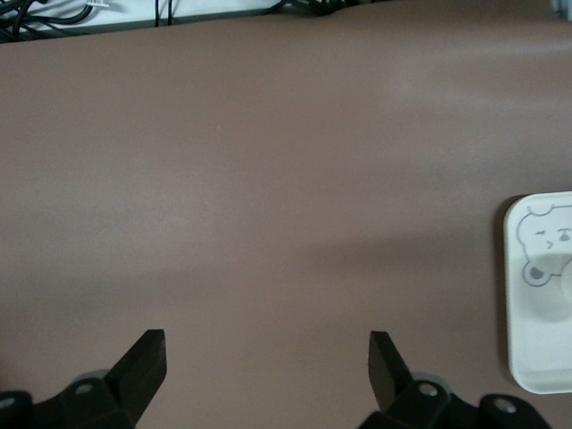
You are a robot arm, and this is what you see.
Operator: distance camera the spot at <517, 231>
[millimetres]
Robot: 374 mm
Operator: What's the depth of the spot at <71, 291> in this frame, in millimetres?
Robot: 390 mm
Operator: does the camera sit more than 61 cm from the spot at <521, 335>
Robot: nope
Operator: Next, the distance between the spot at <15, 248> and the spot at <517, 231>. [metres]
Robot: 0.558 m
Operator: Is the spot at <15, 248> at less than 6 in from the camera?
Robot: nope
